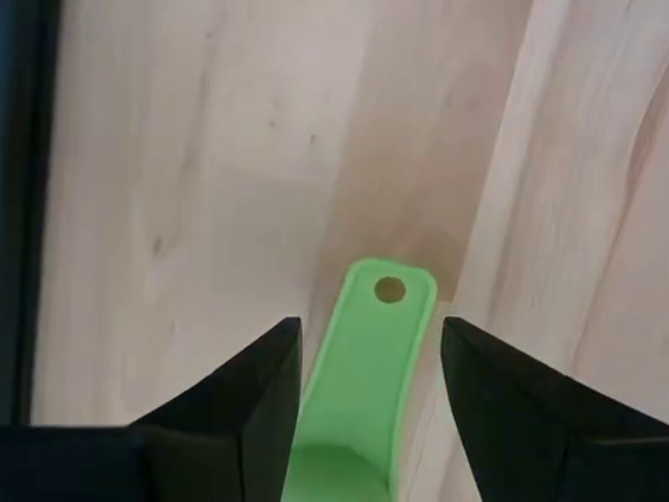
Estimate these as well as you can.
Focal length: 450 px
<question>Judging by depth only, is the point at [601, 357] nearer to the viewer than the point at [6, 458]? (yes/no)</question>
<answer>No.</answer>
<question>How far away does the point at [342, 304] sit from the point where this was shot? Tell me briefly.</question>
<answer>Depth: 14.7 cm.</answer>
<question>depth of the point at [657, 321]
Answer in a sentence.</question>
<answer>The camera is 14.8 cm from the point at [657, 321].</answer>
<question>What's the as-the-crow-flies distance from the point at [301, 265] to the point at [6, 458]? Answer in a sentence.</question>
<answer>It comes to 12.0 cm.</answer>
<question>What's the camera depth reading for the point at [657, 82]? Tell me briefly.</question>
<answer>Looks like 13.6 cm.</answer>
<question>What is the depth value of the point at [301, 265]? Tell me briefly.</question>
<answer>15.3 cm, roughly.</answer>
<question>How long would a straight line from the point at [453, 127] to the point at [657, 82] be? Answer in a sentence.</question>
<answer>They're about 6.1 cm apart.</answer>
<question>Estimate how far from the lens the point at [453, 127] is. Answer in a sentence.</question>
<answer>The depth is 14.2 cm.</answer>
